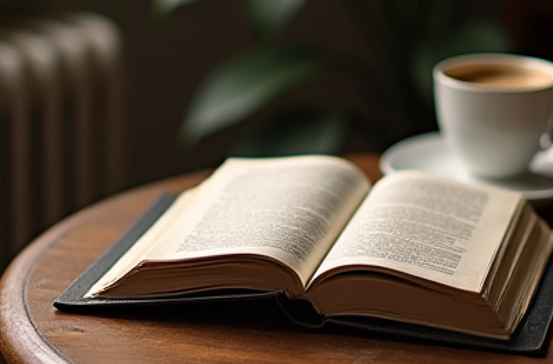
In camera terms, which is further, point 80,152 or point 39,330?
point 80,152

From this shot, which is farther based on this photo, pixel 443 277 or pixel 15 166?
pixel 15 166

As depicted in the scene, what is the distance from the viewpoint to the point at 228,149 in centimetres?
222

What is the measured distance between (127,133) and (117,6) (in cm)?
21

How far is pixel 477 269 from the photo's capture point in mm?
823

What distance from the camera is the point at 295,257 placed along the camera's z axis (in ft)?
2.72

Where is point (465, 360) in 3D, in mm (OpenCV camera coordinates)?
(125, 118, 778)

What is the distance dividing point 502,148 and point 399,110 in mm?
1034

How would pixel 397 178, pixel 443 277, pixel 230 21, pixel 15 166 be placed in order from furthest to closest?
pixel 230 21
pixel 15 166
pixel 397 178
pixel 443 277

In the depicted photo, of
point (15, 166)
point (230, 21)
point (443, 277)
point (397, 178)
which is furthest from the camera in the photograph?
point (230, 21)

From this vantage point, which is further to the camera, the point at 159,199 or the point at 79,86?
the point at 79,86

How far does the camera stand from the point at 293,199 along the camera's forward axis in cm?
92

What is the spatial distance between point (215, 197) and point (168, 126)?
42.9 inches

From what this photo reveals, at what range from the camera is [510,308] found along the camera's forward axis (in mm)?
825

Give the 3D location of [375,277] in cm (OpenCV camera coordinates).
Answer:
(7, 7, 80)

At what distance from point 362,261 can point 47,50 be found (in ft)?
2.84

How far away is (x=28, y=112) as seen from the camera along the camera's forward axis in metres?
1.56

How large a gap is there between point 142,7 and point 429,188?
106 centimetres

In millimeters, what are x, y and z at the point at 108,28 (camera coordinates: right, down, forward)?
(-236, -216, 1666)

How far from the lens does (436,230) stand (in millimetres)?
878

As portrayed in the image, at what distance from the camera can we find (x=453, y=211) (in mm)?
918

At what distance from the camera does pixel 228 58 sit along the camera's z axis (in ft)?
6.96

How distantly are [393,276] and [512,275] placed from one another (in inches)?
4.2
